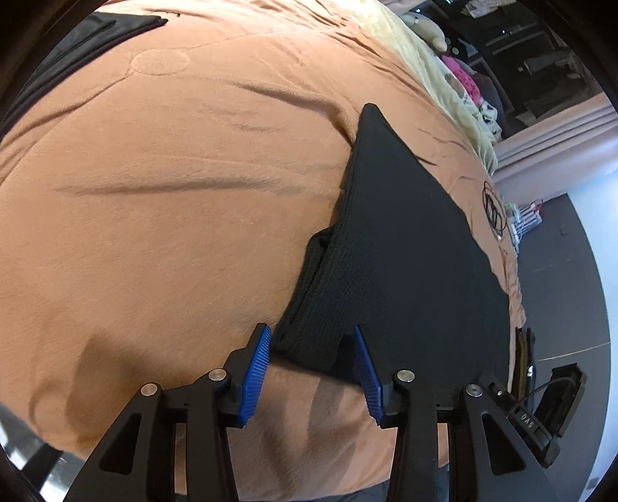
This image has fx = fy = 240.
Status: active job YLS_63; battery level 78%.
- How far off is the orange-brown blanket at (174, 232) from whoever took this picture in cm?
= 10.4
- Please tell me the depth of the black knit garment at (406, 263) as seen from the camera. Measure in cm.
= 20.0
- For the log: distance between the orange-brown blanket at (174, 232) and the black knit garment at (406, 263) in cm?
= 18.2
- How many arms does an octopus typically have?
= Eight arms
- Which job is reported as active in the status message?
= YLS_63
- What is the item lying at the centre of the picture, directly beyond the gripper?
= A folded piece of black fabric
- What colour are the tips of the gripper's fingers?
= The tips of the gripper's fingers are blue.
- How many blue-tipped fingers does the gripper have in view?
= Two fingers
